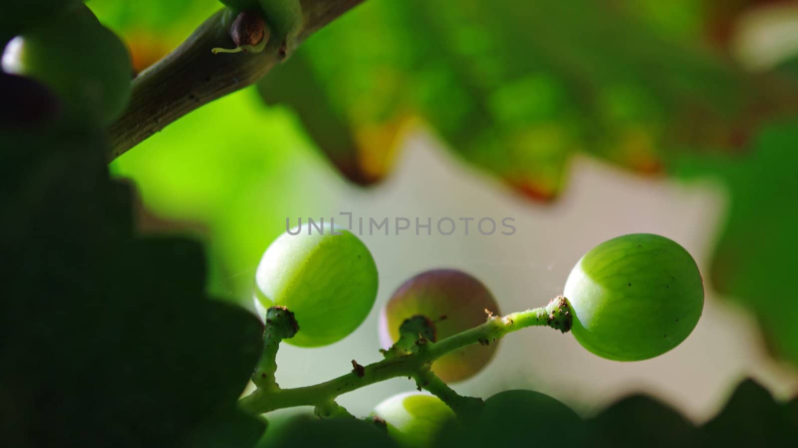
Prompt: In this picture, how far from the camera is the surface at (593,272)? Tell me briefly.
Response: Depth: 12.1 centimeters.

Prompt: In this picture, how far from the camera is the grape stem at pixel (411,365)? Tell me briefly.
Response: Depth: 11.8 centimeters.

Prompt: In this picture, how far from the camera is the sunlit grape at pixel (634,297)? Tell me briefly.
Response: Depth: 11.8 centimeters.

